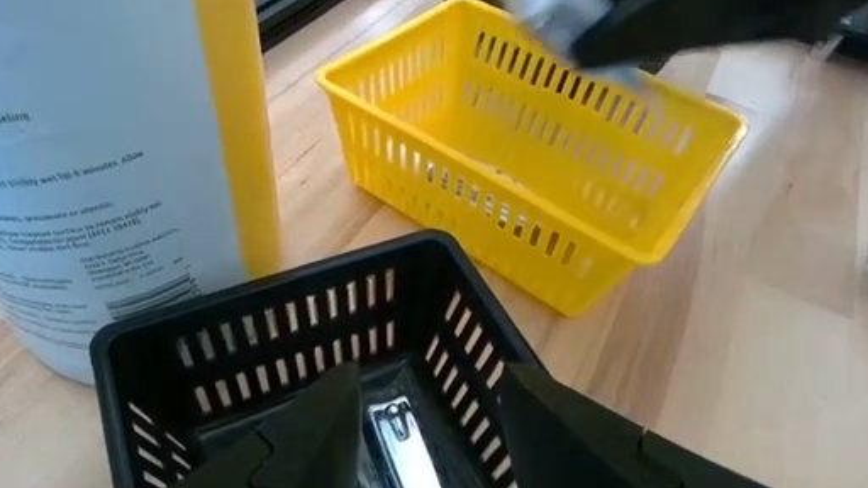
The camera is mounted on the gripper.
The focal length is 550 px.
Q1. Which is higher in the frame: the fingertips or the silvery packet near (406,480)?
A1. the fingertips

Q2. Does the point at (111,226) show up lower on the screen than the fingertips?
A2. nope

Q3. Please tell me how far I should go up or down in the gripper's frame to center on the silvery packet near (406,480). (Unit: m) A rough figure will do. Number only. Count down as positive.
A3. +0.06

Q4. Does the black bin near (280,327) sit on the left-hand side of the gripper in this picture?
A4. yep

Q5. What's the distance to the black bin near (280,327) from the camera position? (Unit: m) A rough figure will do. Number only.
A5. 0.17

